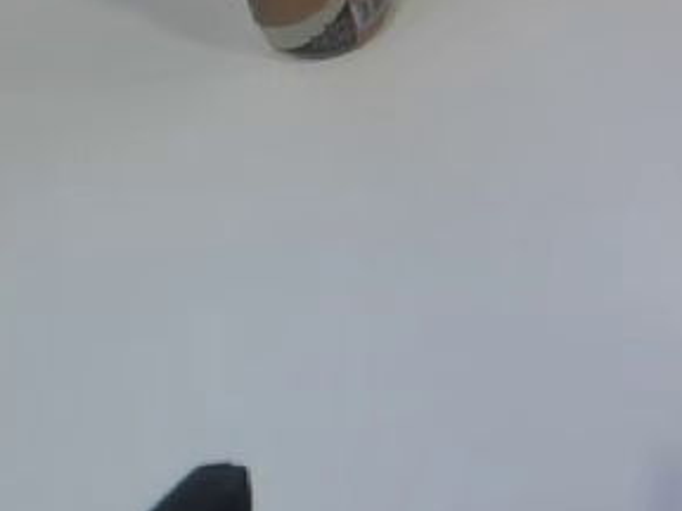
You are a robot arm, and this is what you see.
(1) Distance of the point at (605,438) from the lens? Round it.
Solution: Estimated at 36 cm.
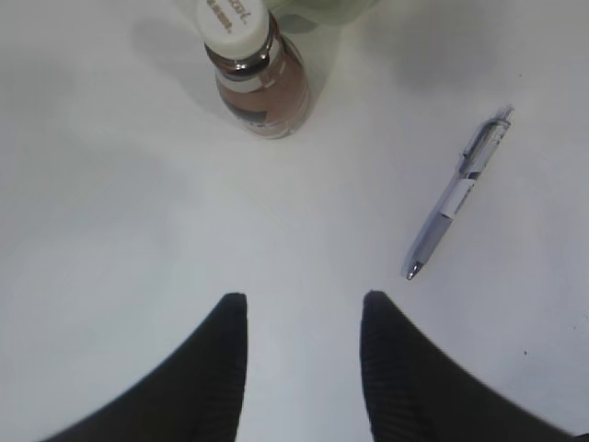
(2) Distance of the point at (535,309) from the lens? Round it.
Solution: Estimated at 34 cm.
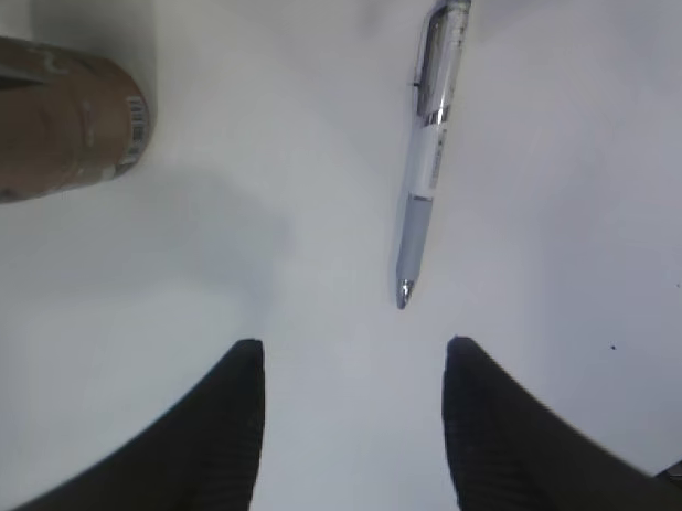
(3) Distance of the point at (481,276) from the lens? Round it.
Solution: Estimated at 26 cm.
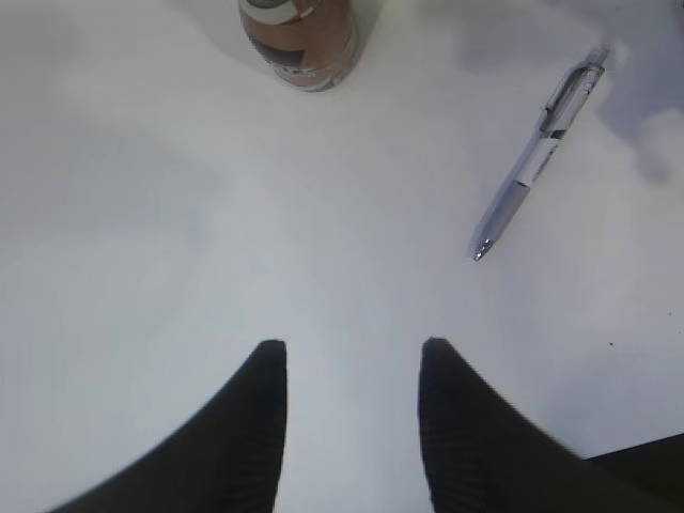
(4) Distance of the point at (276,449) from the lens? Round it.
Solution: Estimated at 11 cm.
